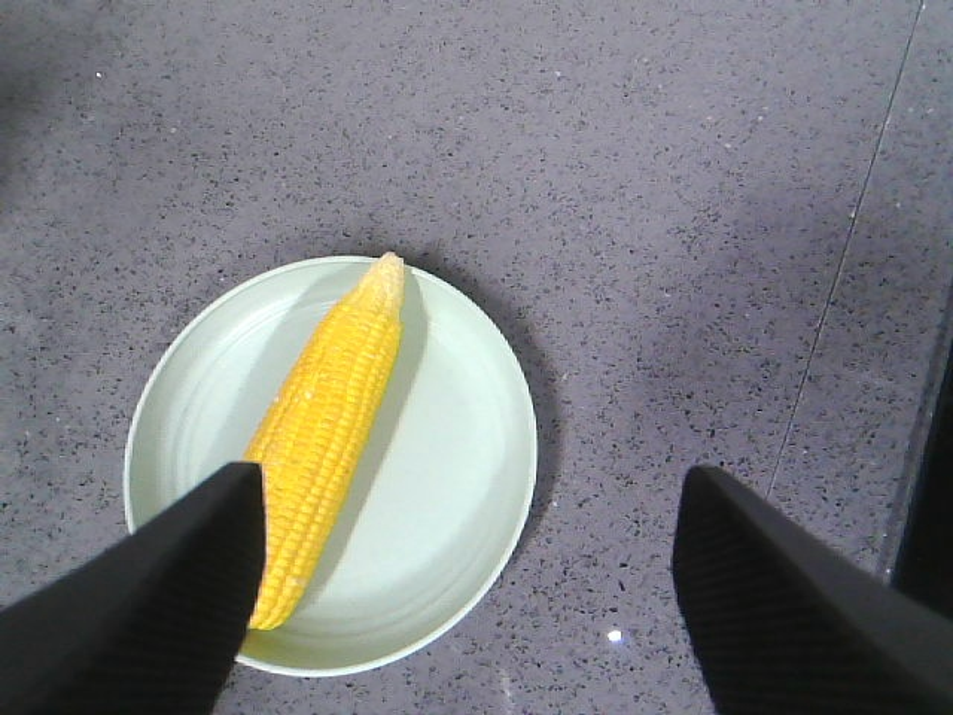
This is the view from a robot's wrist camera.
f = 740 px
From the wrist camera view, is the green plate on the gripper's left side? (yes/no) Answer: Yes.
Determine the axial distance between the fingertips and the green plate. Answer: 18.8 cm.
